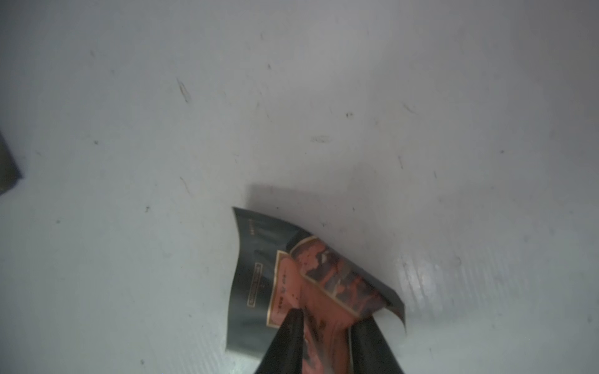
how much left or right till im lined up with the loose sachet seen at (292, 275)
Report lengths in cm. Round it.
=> 1 cm left
